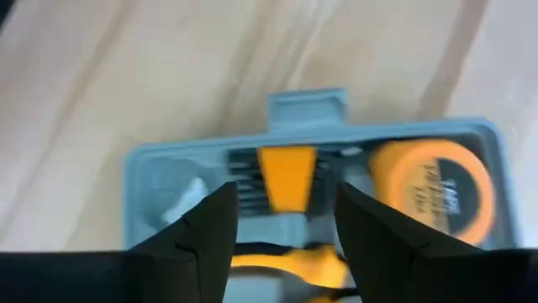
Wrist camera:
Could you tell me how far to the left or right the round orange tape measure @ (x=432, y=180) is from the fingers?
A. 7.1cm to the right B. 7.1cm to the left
A.

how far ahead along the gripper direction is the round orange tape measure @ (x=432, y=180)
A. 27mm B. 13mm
A.

